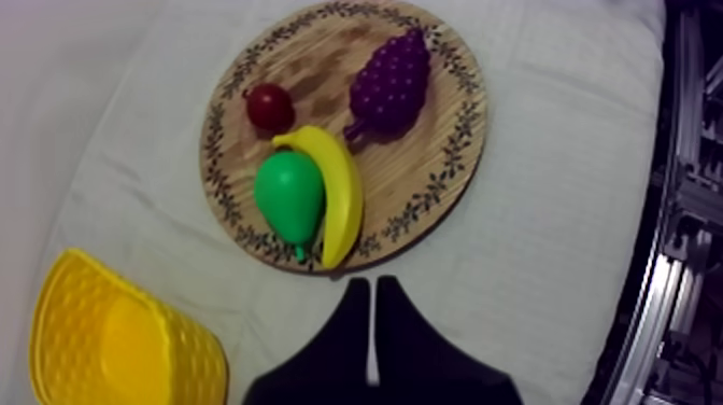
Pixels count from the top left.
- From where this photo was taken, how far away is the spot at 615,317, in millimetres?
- 313 millimetres
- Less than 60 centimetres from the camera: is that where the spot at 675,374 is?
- Yes
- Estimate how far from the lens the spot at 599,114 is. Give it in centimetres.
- 36.2 centimetres
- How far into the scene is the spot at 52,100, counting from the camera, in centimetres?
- 48.2 centimetres
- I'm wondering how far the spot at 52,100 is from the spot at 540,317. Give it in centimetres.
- 68.8 centimetres
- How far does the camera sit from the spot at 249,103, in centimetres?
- 41.9 centimetres
